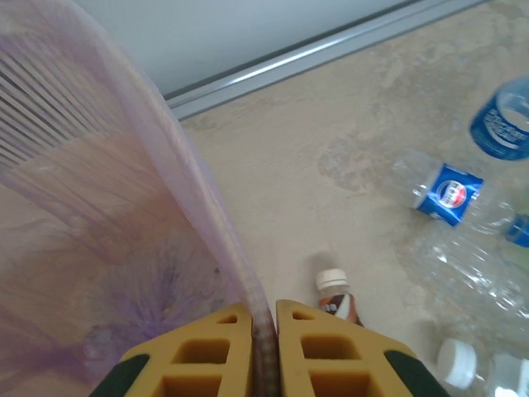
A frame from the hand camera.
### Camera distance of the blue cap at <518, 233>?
12.5 in

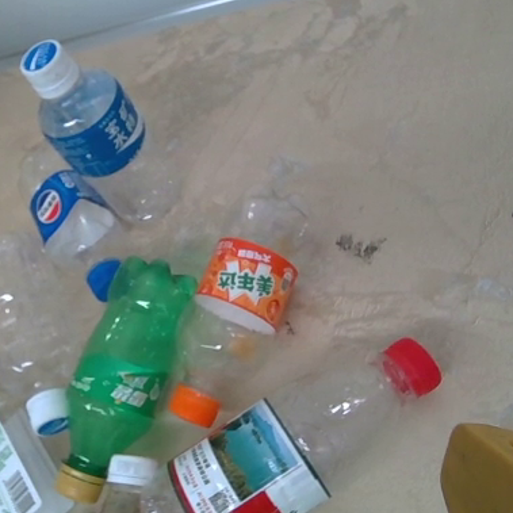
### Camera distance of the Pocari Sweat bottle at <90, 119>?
13.7 in

